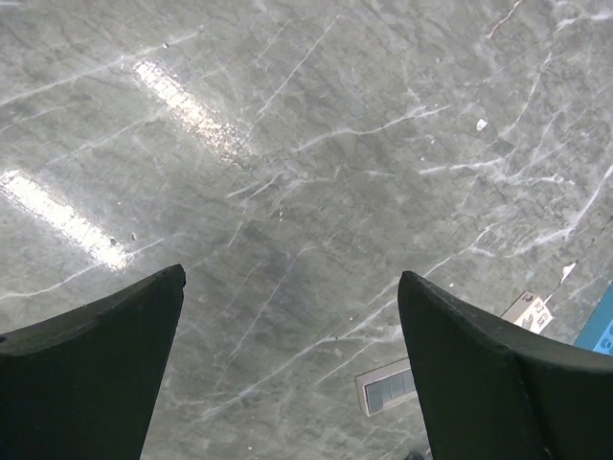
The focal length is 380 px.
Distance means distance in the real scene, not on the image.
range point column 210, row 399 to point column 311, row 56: 252 millimetres
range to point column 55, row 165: 218 millimetres
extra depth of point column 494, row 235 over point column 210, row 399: 55 millimetres
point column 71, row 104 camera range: 216 millimetres
